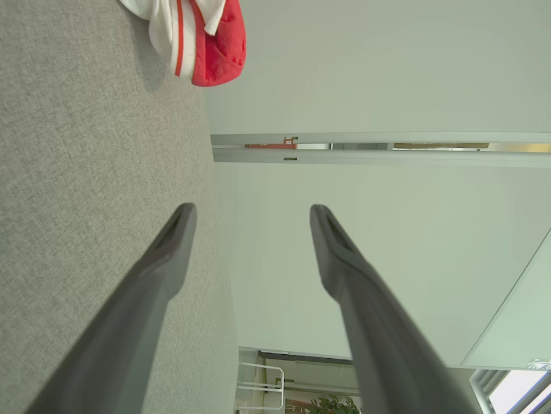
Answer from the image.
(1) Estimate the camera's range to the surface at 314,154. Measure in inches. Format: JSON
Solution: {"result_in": 29.5}
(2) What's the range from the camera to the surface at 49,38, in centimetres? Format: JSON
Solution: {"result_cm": 12.0}
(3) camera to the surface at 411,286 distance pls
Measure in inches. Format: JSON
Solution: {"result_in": 38.5}
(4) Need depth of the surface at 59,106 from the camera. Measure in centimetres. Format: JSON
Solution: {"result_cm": 13.0}
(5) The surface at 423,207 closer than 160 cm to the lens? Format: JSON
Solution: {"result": true}
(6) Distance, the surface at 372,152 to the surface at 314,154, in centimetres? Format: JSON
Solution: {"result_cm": 14.5}
